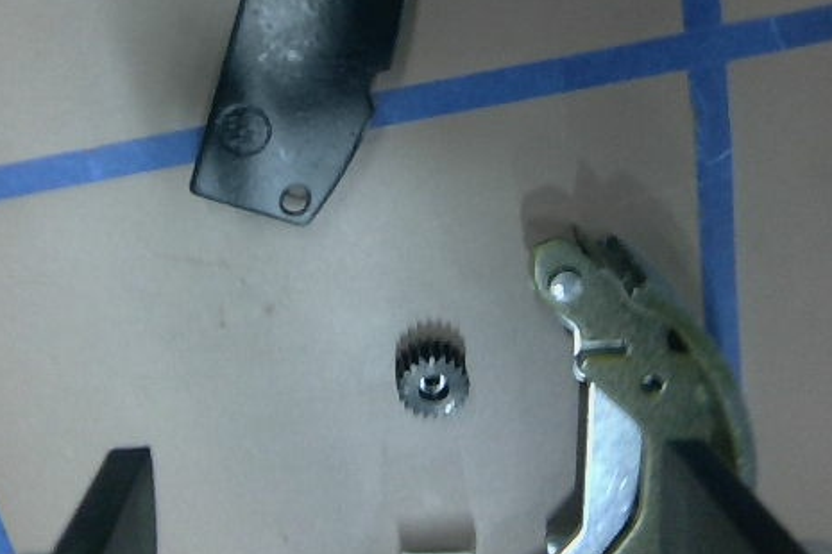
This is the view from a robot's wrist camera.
Input: how much further does the gripper need to advance to be level with the gear
Report lengths in inches. Round it.
Output: 3
Input: Determine whether the gripper is lined up with the gear to a tolerance of 0.5 inches. True or false?
Output: False
